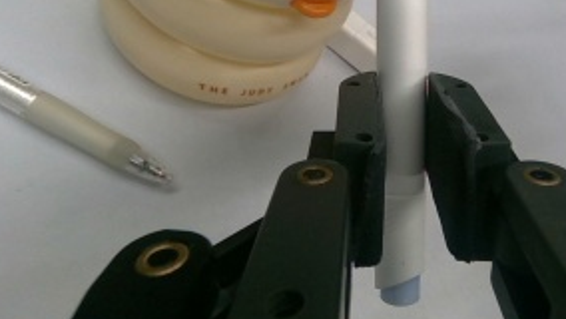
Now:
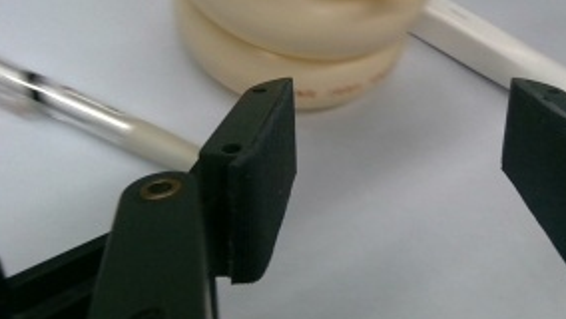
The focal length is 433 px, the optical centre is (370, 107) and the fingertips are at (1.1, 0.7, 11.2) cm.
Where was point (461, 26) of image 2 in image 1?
[369, 45]
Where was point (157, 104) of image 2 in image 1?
[66, 80]
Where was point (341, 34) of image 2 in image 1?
[260, 42]
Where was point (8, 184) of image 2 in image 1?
out of view
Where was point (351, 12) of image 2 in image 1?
[270, 25]
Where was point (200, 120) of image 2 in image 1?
[111, 101]
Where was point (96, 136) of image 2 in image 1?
out of view
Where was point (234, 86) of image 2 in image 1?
[151, 74]
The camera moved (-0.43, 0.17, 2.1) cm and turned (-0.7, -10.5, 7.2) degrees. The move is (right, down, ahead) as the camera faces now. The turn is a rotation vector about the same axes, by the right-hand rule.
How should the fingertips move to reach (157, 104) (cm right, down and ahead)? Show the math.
Same point in image 1: (66, 80)
Lens distortion: small
With the camera's turn undone = (66, 80) rotated by (0.7, 10.5, -7.2) degrees = (171, 107)
Shift in x = 171 - 157 = 14 px
Pixels from centre = 171 - 370 = -199 px
Depth = (focal length · move right - pixels from centre · move ahead) / shift = (433 · (-0.43) - (-199) · 2.1) / 14 = (-186.19 - (-417.9)) / 14 = 231.71 / 14 = 16.6 cm
Right of the camera = (x - centre x) · depth / focal length = (157 - 370) · 16.6 / 433 = -8.2 cm
Down from the camera = (y - centre y) · depth / focal length = (104 - 107) · 16.6 / 433 = -0.1 cm
Offset = (right, down, depth) - fingertips = (-8.2, -0.1, 16.6) - (1.1, 0.7, 11.2) = (-9.3, -0.8, 5.4) cm
Between the fingers? no
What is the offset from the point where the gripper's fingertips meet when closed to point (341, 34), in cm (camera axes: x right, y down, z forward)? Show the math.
Same point in image 1: (260, 42)
Lens distortion: small
With the camera's turn undone = (260, 42) rotated by (0.7, 10.5, -7.2) degrees = (334, 48)
Shift in y = 48 - 34 = 14 px
Pixels from centre = 48 - 107 = -59 px
Depth = (focal length · move down - pixels from centre · move ahead) / shift = (433 · 0.17 - (-59) · 2.1) / 14 = (73.61 - (-123.9)) / 14 = 197.51 / 14 = 14.1 cm
Right of the camera = (x - centre x) · depth / focal length = (341 - 370) · 14.1 / 433 = -0.9 cm
Down from the camera = (y - centre y) · depth / focal length = (34 - 107) · 14.1 / 433 = -2.4 cm
Offset = (right, down, depth) - fingertips = (-0.9, -2.4, 14.1) - (1.1, 0.7, 11.2) = (-2.0, -3.1, 2.9) cm
Between the fingers? no
